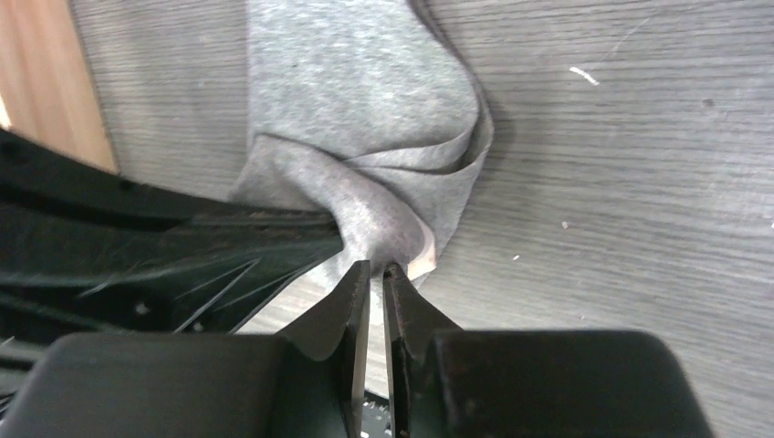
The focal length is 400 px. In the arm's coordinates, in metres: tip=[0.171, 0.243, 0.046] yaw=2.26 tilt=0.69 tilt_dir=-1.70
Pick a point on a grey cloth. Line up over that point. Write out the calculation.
Grey cloth: pixel (369, 137)
Going straight down, the gripper lands at: (413, 238)
Error right in the picture: about -0.019 m
Error up in the picture: about 0.045 m
Picture right, in the arm's axes = (cos(yaw), sin(yaw)) = (cos(2.26), sin(2.26)) = (-0.636, 0.772)
Picture up, in the arm's axes = (-sin(yaw), cos(yaw)) = (-0.772, -0.636)
Move = error right * picture right + error up * picture up = -0.019 * (-0.636, 0.772) + 0.045 * (-0.772, -0.636) = (-0.023, -0.043) m
Target = tip + move = (0.171, 0.243) + (-0.023, -0.043) = (0.148, 0.200) m
Length of the move = sqrt((-0.023)^2 + (-0.043)^2) = 0.049 m
Lined up already (within 0.02 m)? 0.049 >= 0.02, so no
